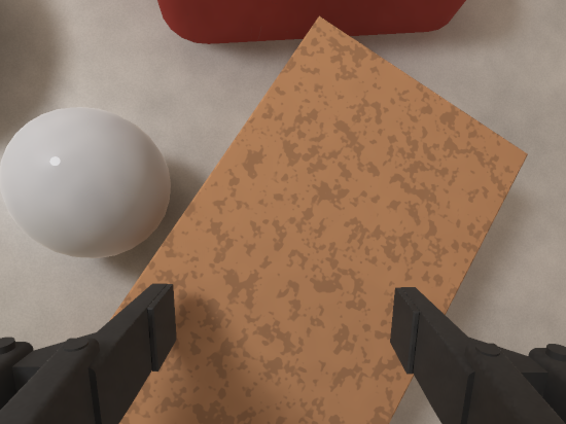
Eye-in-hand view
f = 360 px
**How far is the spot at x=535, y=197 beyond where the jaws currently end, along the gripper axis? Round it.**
8 cm

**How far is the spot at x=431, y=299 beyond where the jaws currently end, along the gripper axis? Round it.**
2 cm

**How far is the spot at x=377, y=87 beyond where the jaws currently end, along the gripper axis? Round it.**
5 cm

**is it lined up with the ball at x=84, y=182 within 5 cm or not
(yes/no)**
no

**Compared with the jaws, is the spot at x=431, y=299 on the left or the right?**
right

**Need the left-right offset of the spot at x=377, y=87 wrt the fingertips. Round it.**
right: 4 cm

